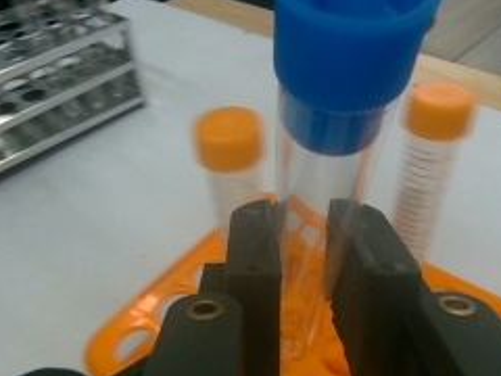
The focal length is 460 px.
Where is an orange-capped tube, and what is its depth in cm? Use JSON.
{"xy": [230, 124], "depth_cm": 13.4}
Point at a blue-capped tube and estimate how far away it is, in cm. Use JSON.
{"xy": [349, 36], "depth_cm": 4.1}
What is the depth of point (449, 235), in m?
0.278
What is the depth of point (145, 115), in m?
0.383
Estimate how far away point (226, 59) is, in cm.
45.1
